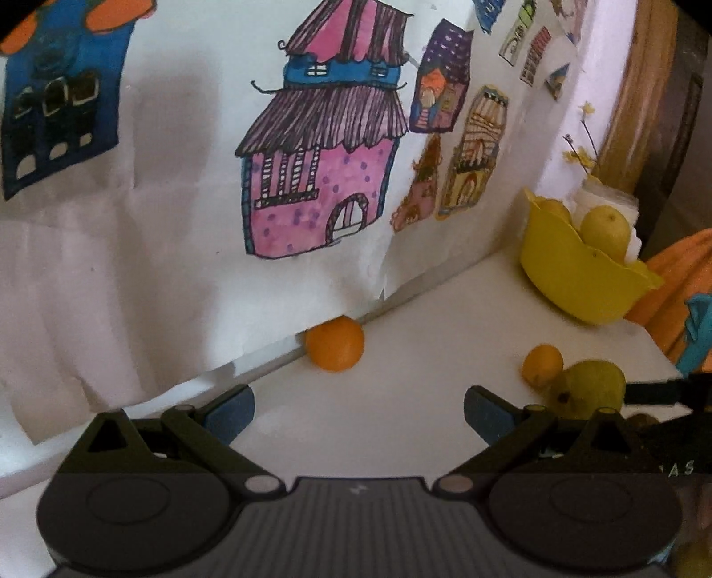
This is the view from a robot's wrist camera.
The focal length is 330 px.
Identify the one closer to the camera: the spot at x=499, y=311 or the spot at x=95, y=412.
the spot at x=95, y=412
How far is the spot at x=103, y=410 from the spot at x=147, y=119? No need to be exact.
approx. 88 mm
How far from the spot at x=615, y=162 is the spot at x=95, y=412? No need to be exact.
approx. 587 mm
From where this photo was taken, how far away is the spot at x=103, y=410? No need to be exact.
approx. 78 mm
